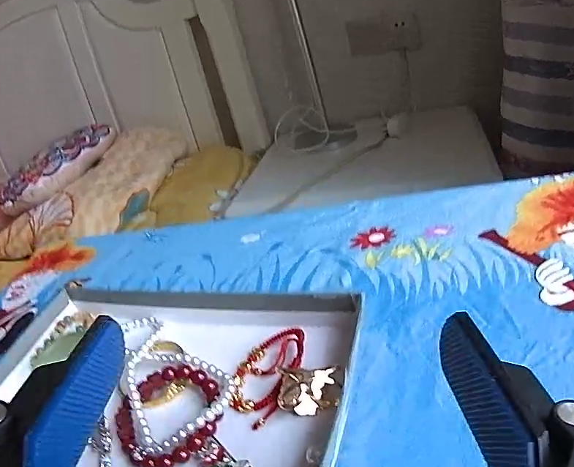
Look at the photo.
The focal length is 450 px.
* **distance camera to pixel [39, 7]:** 108 centimetres
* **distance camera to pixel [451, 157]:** 82 centimetres
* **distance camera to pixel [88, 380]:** 9 centimetres
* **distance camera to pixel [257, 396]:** 28 centimetres
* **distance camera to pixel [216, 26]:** 101 centimetres
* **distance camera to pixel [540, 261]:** 31 centimetres
